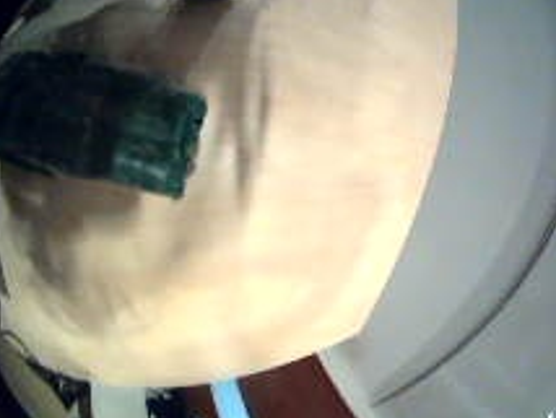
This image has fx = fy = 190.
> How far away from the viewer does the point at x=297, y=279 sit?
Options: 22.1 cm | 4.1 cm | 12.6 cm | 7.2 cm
12.6 cm
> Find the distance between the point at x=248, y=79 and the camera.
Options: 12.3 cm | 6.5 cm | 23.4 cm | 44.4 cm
6.5 cm
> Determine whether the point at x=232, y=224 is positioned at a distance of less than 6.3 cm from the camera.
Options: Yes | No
No
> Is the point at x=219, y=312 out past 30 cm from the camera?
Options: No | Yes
No
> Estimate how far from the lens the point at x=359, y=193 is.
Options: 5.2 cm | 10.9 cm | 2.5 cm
10.9 cm
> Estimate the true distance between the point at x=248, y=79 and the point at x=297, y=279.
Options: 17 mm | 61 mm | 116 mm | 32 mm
116 mm
